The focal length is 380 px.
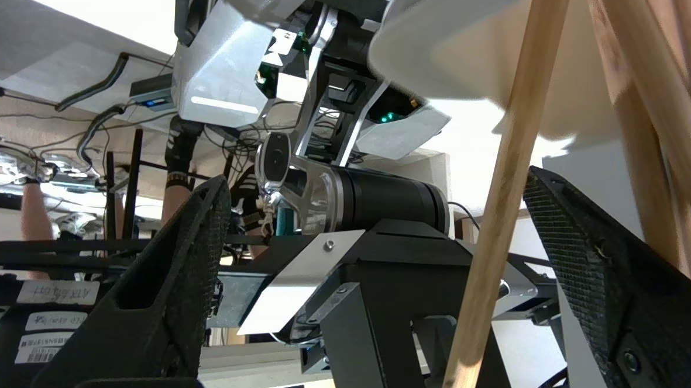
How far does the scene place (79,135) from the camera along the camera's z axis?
4.665ft

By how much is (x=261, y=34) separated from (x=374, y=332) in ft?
1.403

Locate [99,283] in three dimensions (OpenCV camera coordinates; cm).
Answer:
(-19.9, 7.3, 30.6)

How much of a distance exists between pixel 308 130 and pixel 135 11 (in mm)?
482

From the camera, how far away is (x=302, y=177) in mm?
630

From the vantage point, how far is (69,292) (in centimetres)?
29.4

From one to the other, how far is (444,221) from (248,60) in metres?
0.389

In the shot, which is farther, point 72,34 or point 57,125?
point 57,125

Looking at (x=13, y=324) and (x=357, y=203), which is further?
(x=357, y=203)

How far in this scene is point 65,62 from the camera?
99.3 cm

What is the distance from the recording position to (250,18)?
0.508m

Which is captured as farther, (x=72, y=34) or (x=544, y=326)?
(x=72, y=34)

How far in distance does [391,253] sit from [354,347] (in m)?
0.102

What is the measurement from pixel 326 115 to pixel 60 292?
526 mm

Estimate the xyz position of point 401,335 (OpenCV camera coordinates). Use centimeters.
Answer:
(5.3, 13.5, 35.8)

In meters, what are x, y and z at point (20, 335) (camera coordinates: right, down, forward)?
(-0.239, 0.104, 0.276)

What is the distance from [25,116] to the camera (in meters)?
1.288

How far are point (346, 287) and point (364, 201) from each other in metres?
0.121

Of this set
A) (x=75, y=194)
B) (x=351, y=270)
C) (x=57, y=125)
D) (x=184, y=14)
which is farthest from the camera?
(x=75, y=194)

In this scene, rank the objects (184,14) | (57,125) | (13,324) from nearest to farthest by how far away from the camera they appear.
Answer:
1. (13,324)
2. (184,14)
3. (57,125)

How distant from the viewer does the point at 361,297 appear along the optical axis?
36.9cm

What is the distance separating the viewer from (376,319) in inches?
14.09

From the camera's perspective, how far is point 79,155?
156.7cm
